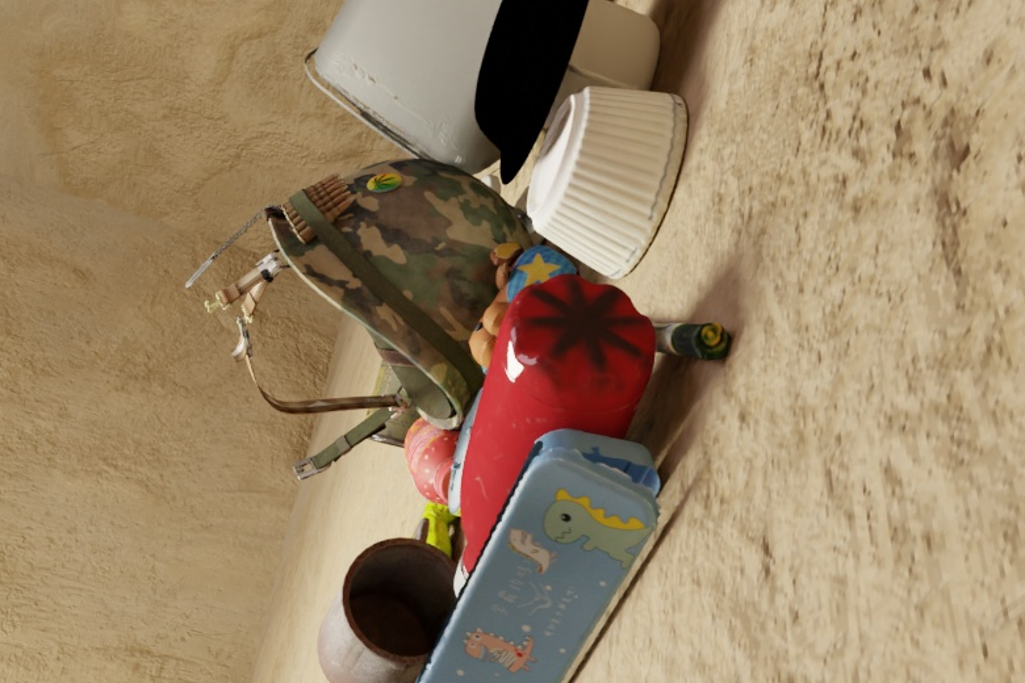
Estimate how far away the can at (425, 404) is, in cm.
102.5
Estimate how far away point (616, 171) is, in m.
0.683
